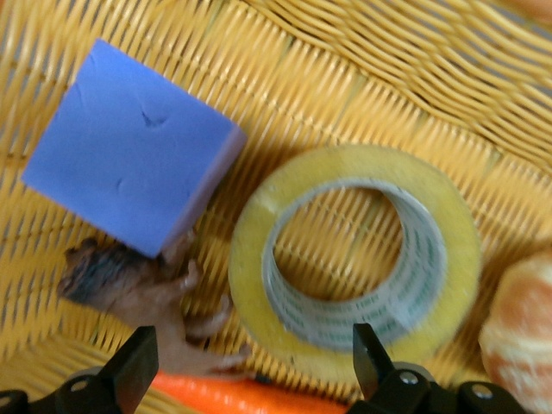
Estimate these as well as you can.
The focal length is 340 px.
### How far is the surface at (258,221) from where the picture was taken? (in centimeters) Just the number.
13.6

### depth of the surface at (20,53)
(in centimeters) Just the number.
12.7

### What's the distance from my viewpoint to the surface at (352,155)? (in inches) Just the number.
5.1

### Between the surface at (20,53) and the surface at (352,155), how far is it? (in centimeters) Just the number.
13.4

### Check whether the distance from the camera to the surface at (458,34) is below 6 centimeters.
No.

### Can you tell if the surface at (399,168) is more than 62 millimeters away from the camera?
Yes.

